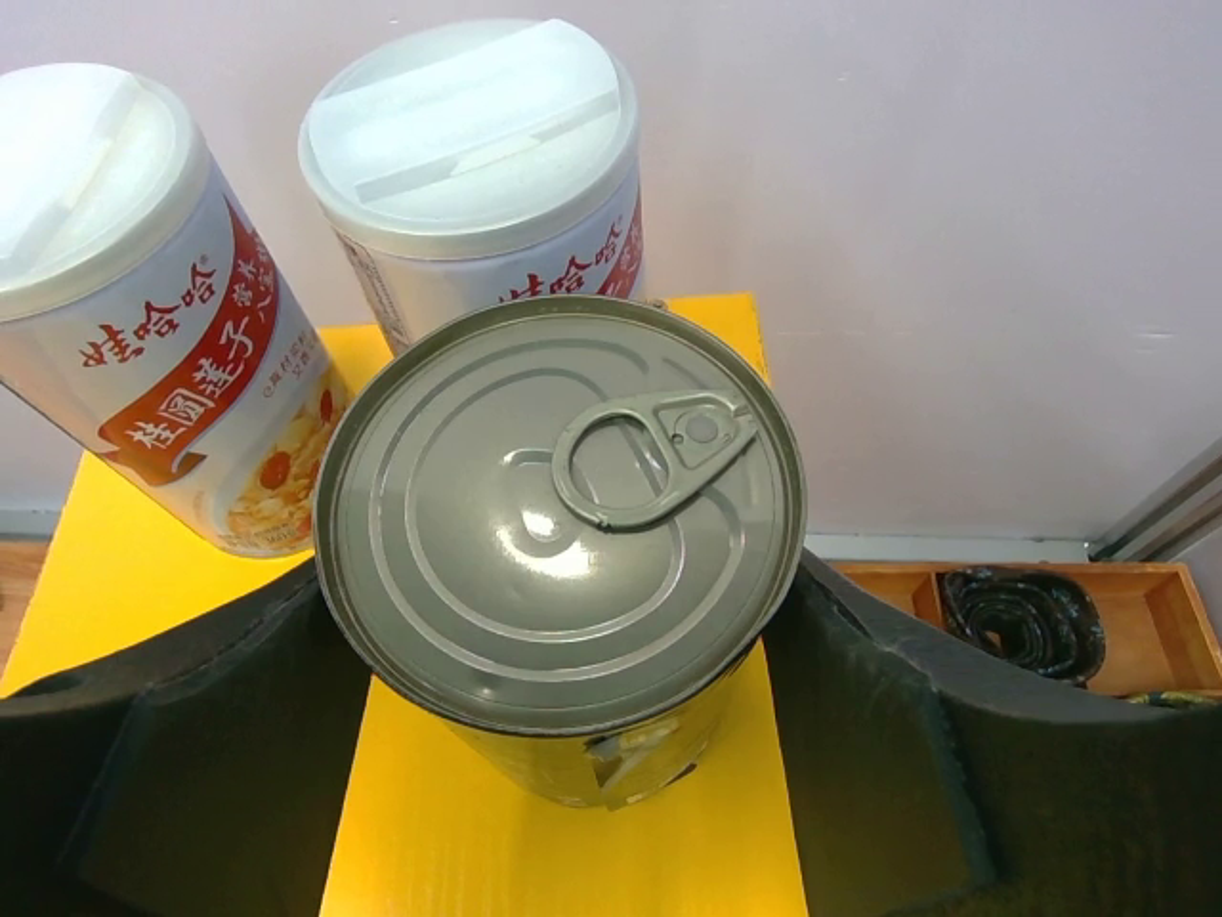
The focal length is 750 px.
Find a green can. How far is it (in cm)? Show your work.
Position in the image: (562, 495)
Endpoints: (344, 419), (759, 632)
Span in pixels = √((759 − 344)² + (632 − 419)²) = 466 px
True span ≈ 7.1 cm
Depth = focal length × true span / span in pixels = 750 × 7.1 / 466 = 11.4 cm
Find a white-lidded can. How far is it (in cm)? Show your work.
Position in the image: (468, 153)
Endpoints: (325, 210), (636, 140)
Span in pixels = √((636 − 325)² + (210 − 140)²) = 319 px
True span ≈ 5.8 cm
Depth = focal length × true span / span in pixels = 750 × 5.8 / 319 = 13.6 cm
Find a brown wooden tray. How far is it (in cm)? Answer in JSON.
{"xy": [1152, 610], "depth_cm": 53.1}
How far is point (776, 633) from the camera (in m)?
0.132
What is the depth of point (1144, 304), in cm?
36.2
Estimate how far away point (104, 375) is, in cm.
14.9
